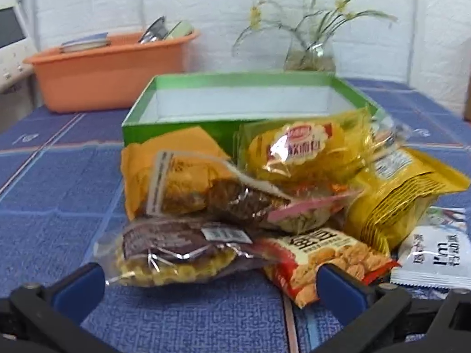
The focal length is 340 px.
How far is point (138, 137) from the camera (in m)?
0.331
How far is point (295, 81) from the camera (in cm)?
50.9
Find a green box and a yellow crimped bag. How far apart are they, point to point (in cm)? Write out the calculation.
Green box: at (216, 103), depth ≈ 52.3 cm
Yellow crimped bag: at (305, 149), depth ≈ 23.7 cm
Gap in the image plane ≈ 12.0 cm
Depth gap = 52.3 - 23.7 = 28.6 cm
Straight-line distance = √(gap in the image plane² + depth gap²) = √(12.0² + 28.6²) = 31.0 cm
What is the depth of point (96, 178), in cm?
37.2
